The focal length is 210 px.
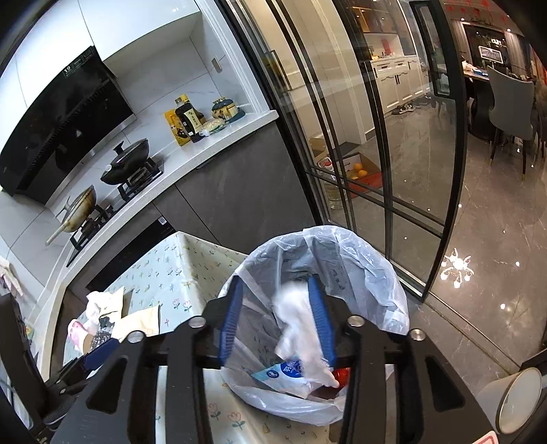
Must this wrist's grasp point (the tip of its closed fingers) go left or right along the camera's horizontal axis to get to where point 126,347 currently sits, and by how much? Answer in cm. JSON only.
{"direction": "left", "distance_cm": 5.6}

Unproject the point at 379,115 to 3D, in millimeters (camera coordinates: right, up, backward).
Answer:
(288, 315, -473)

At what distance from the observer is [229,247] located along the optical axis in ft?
3.39

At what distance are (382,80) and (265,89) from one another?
1.837ft

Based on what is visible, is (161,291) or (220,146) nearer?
(161,291)

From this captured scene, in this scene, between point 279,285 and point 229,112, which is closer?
point 279,285

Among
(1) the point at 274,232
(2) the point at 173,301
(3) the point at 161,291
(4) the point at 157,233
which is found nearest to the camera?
(2) the point at 173,301

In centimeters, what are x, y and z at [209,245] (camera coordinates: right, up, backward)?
(-17.9, -4.2, -56.3)

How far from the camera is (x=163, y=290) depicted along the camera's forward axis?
0.35 metres

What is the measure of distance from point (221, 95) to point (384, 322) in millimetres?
1437

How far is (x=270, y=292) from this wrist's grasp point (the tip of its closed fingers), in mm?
245

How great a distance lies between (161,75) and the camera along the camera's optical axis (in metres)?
0.90

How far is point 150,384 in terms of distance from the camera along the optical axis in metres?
0.05

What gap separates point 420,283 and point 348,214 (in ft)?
1.60

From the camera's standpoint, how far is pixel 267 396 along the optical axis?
0.576 feet

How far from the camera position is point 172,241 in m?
0.47

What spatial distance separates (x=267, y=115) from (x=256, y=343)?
0.83m

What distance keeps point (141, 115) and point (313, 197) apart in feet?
3.82

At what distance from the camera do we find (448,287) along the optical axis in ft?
2.42

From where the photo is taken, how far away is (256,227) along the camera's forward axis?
3.485ft

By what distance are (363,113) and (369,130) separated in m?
0.06

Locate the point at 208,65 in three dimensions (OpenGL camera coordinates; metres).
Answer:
(-0.411, 1.010, -0.962)

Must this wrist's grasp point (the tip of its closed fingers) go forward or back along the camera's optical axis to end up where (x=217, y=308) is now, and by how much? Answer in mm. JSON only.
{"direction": "back", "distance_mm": 39}

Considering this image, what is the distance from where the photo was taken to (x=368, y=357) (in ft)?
0.18

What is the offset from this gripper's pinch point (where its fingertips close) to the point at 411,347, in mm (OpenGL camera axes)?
(50, -7, 72)

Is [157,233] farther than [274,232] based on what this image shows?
No

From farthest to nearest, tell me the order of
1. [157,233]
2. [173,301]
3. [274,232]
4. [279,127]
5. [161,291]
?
[274,232], [279,127], [157,233], [161,291], [173,301]
